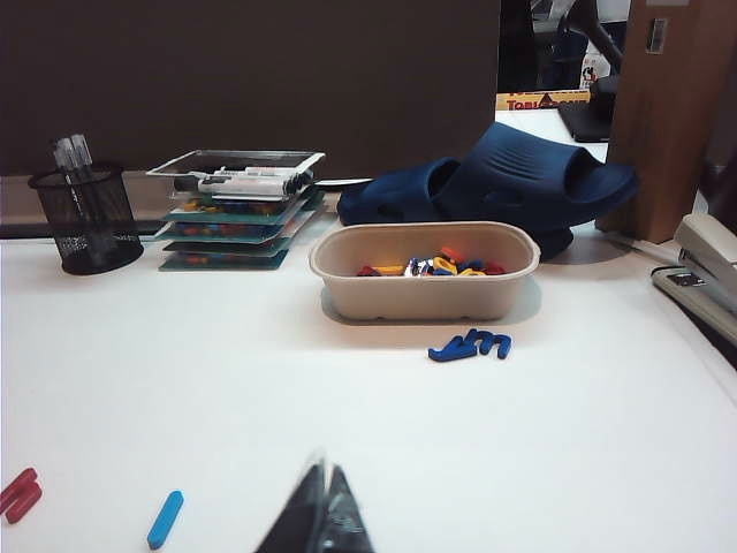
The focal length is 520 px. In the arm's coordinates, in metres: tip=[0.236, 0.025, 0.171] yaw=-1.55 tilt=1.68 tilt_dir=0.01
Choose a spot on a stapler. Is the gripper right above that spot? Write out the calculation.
Stapler: at (703, 285)
Where the gripper would land: below the image
Offset right in the image ≈ 0.261 m
Offset up in the image ≈ 0.319 m
Image right, in the arm's axes = (cos(yaw), sin(yaw)) = (cos(-1.55), sin(-1.55)) = (0.021, -1.000)
Image up, in the arm's axes = (-sin(yaw), cos(yaw)) = (1.000, 0.021)
Move = offset right × image right + offset up × image up = 0.261 × (0.021, -1.000) + 0.319 × (1.000, 0.021) = (0.324, -0.254) m
Target = tip + move = (0.236, 0.025) + (0.324, -0.254) = (0.560, -0.229) m
Distance to move = √(0.324² + (-0.254)²) = 0.412 m
Lined up (within 0.02 m)? 0.412 ≥ 0.02, so no
